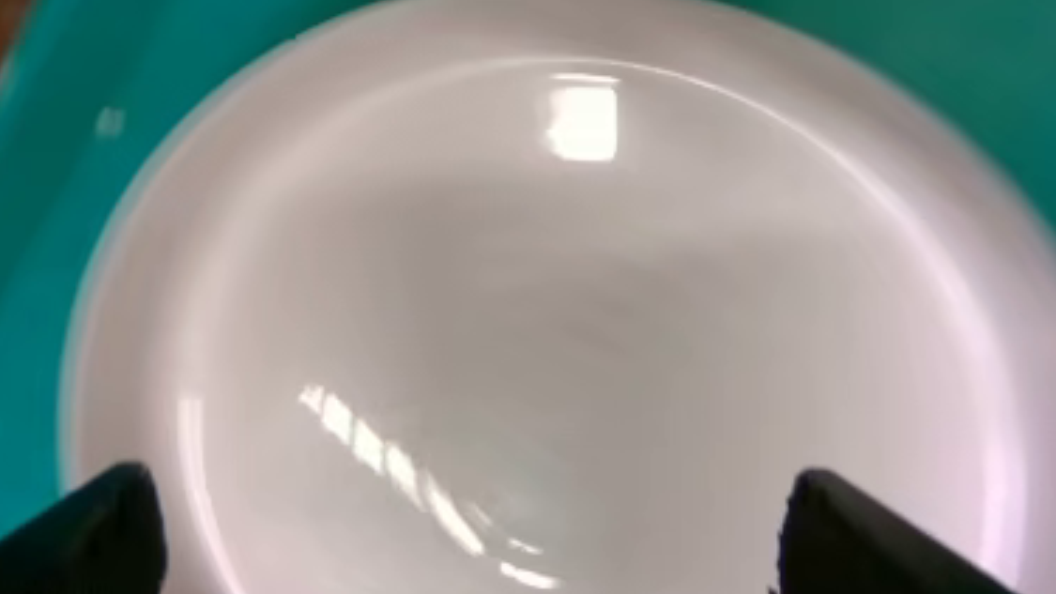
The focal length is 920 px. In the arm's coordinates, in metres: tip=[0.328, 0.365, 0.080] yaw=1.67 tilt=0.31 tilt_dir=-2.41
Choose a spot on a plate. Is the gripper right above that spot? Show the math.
Plate: at (561, 266)
Going straight down, the gripper lands at: (547, 294)
Gap right in the picture ≈ 0.003 m
Gap up in the picture ≈ 0.006 m
Picture right, in the arm's axes = (cos(yaw), sin(yaw)) = (cos(1.67), sin(1.67)) = (-0.099, 0.995)
Picture up, in the arm's axes = (-sin(yaw), cos(yaw)) = (-0.995, -0.099)
Move = gap right * picture right + gap up * picture up = 0.003 * (-0.099, 0.995) + 0.006 * (-0.995, -0.099) = (-0.006, 0.002) m
New position = tip + move = (0.328, 0.365) + (-0.006, 0.002) = (0.322, 0.367) m
Length of the move = sqrt((-0.006)^2 + 0.002^2) = 0.006 m
Lined up (within 0.02 m)? 0.006 < 0.02, so yes
